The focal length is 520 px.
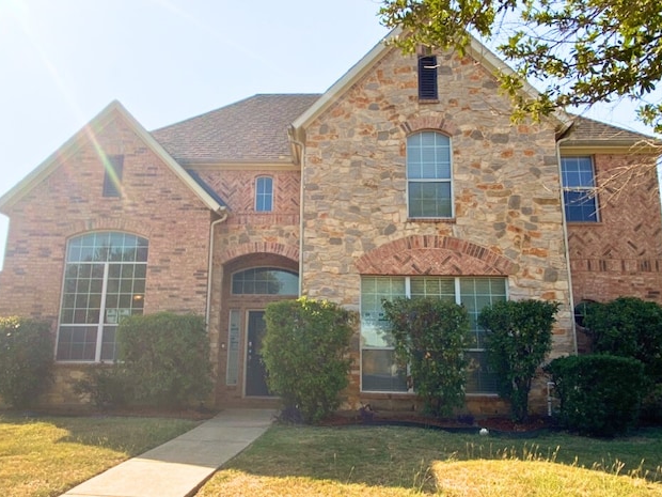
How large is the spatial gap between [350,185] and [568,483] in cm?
729

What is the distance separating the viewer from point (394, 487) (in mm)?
5248

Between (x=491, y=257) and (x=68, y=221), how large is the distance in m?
9.64

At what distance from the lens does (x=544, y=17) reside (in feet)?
18.7

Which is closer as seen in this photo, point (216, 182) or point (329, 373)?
point (329, 373)

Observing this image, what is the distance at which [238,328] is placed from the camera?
13.0 metres

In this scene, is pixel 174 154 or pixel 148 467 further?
pixel 174 154

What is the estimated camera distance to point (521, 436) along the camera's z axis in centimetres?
840

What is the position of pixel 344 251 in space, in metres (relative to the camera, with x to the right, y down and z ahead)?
(0.28, 0.07, 10.97)

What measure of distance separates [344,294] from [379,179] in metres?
2.64

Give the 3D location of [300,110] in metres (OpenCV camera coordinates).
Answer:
(-0.96, -4.35, 16.37)

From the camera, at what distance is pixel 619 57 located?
17.3 ft

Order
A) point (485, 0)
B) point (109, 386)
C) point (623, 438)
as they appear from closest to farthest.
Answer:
point (485, 0), point (623, 438), point (109, 386)

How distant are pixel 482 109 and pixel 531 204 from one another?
2.37 m

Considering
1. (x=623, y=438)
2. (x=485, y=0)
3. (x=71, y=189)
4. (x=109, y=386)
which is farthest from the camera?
(x=71, y=189)

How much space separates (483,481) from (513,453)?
5.45ft

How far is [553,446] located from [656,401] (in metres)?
3.97

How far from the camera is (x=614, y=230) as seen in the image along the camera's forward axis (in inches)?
490

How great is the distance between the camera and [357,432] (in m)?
8.18

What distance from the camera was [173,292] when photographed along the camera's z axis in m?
11.7

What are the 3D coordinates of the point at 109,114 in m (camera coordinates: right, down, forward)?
(-5.42, -3.27, 12.68)

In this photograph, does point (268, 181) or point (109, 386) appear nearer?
point (109, 386)

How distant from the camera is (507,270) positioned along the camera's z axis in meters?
10.7
